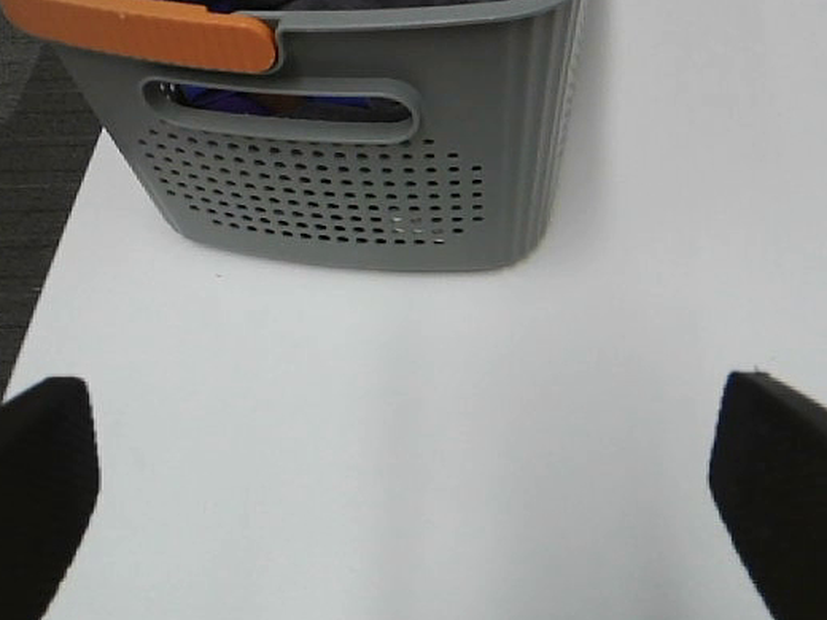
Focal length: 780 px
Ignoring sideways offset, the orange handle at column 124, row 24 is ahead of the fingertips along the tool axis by 20.7 cm.
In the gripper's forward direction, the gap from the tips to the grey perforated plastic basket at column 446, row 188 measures 25.1 cm.
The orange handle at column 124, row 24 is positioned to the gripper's left.
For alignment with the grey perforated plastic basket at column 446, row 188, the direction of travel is right.
